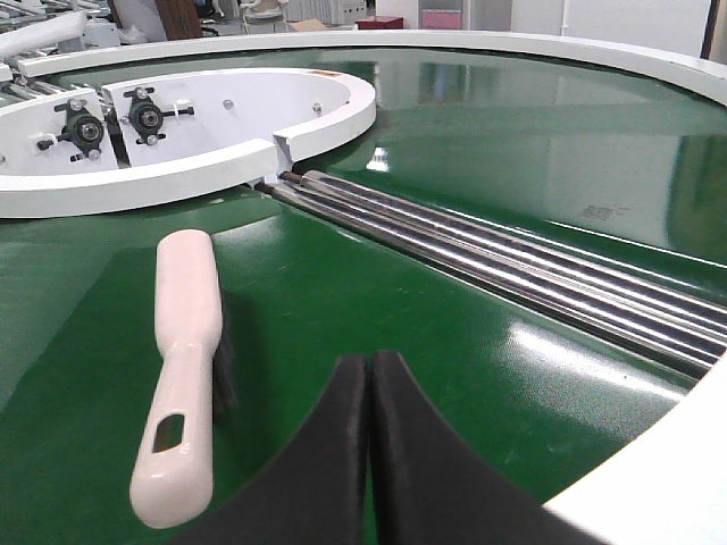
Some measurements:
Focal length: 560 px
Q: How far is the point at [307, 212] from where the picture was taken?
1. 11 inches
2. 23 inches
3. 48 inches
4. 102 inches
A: 2
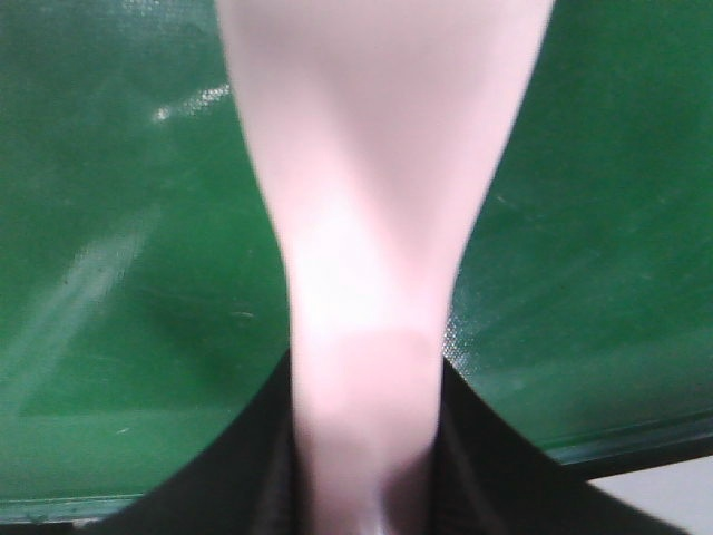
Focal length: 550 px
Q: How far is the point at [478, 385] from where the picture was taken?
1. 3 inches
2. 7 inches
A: 2
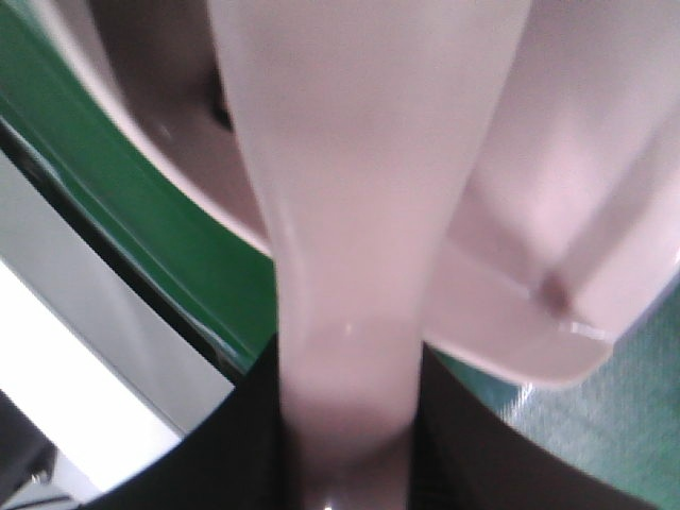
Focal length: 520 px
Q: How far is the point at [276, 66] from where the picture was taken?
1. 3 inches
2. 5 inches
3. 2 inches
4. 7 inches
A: 1
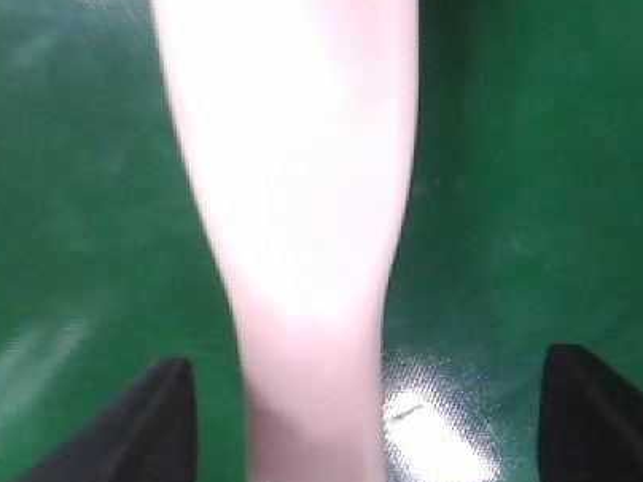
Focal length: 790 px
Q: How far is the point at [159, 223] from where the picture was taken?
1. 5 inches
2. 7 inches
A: 2
